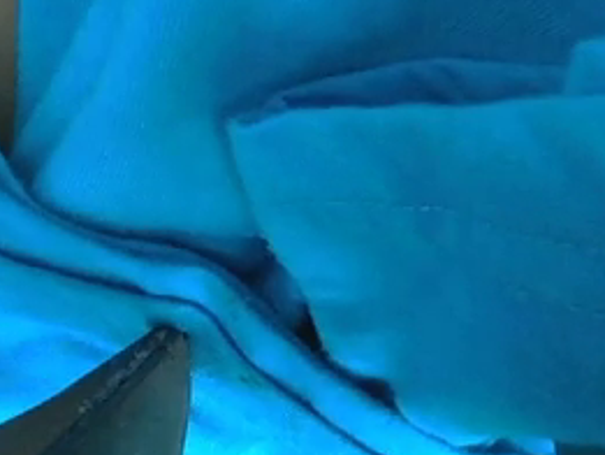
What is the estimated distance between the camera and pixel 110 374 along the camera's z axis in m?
0.120

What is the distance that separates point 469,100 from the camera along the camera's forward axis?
0.107m

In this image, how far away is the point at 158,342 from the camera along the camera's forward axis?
13.5cm

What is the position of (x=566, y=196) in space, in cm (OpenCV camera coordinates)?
(2.9, -0.3, 9.9)

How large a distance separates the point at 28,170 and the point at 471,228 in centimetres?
6.7

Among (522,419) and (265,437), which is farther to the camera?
(265,437)

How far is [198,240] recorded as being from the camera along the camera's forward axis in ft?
0.443

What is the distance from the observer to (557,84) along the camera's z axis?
106mm

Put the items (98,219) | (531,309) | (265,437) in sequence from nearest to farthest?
(531,309) < (98,219) < (265,437)

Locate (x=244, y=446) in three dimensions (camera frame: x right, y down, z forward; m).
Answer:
(-0.010, 0.038, 0.159)

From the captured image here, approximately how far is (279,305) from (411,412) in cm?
2.7

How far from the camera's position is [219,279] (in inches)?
5.31

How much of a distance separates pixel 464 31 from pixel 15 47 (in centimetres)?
7.1

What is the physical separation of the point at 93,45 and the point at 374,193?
0.043 m

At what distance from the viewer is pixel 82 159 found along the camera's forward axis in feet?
0.412

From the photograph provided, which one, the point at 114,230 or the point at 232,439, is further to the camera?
the point at 232,439

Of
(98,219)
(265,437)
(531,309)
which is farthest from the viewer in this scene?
(265,437)

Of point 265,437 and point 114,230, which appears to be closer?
point 114,230

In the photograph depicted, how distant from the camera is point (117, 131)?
12.2cm

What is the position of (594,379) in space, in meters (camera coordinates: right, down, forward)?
(0.034, 0.018, 0.104)

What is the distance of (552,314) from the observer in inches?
4.15

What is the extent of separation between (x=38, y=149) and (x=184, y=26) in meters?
0.035

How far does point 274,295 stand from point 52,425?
48mm
